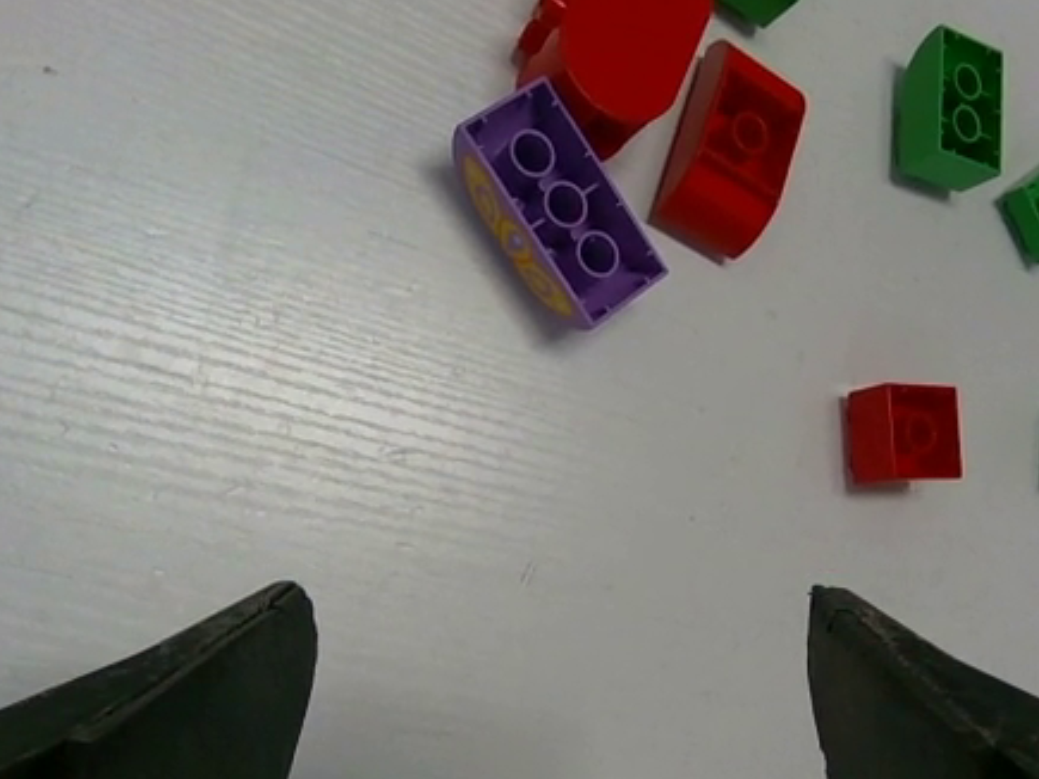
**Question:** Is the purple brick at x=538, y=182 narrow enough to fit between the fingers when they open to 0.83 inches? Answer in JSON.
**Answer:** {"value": false}

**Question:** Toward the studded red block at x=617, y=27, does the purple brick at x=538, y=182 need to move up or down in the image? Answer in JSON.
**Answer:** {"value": "up"}

